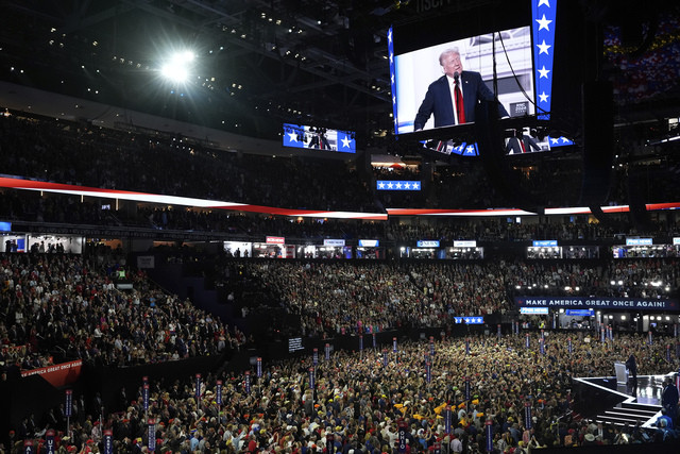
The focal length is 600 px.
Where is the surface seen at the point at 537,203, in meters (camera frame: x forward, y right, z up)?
(12.20, 4.02, 0.48)

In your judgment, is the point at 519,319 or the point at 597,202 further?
the point at 519,319

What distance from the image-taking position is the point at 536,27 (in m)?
11.4

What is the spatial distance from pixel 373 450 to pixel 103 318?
46.6 ft

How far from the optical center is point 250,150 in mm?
45781

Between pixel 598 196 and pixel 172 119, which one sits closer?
pixel 598 196

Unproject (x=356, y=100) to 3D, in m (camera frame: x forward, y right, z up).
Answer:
(34.91, 0.96, 7.37)

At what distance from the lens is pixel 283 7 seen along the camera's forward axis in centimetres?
2064

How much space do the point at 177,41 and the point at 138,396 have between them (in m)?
12.9

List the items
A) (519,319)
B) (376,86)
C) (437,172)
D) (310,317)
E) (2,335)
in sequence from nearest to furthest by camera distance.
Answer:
(2,335) → (376,86) → (310,317) → (519,319) → (437,172)

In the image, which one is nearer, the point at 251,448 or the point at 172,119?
the point at 251,448

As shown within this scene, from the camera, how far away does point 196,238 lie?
35344 mm

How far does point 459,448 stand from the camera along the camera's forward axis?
44.9 ft

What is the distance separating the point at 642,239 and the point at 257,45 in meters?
35.5

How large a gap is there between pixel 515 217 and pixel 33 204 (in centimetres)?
4156

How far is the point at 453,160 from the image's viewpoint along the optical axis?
1602 centimetres

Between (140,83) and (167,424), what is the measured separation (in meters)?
15.9

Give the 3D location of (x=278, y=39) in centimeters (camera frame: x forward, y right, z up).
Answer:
(2270, -232, 709)

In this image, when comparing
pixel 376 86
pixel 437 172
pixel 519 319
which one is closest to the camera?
pixel 376 86

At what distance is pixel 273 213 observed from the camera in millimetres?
44094

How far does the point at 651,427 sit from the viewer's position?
58.4 ft

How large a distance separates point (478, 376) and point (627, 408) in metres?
5.34

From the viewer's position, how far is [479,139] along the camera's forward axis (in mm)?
11039
